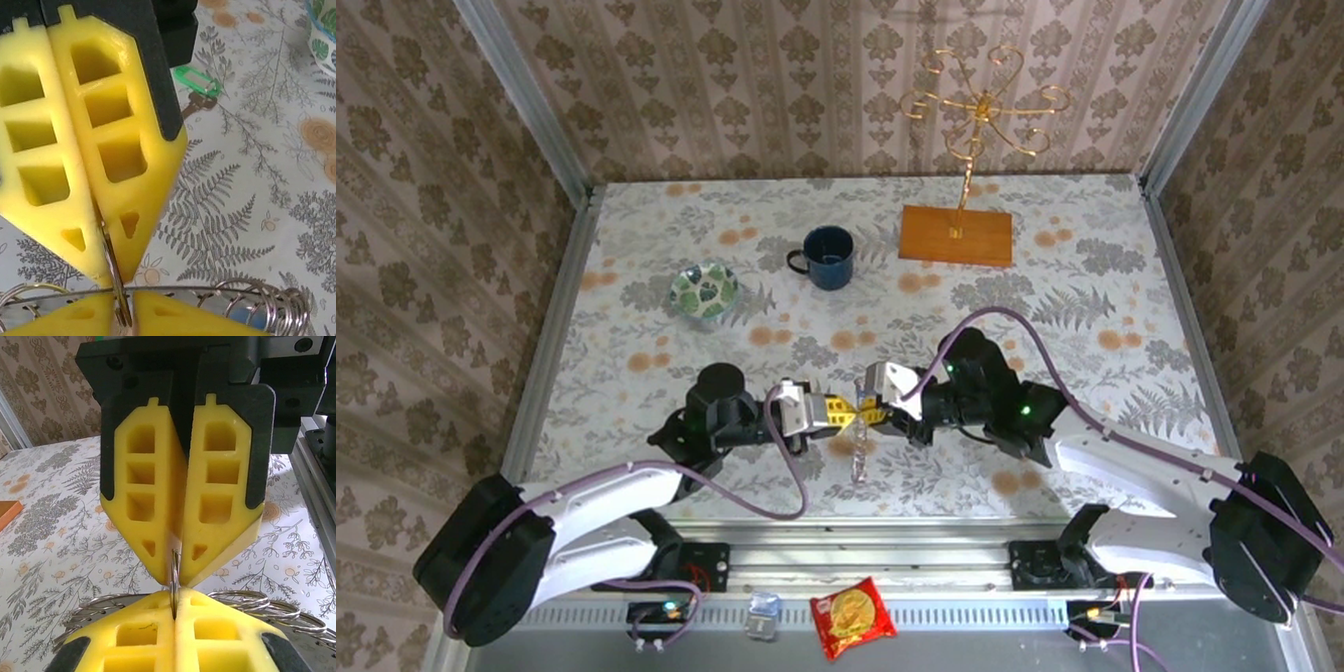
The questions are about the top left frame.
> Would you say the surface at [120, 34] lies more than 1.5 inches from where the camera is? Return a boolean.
True
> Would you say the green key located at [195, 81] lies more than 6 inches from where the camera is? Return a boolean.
True
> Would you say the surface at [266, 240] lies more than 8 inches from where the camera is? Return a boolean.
True
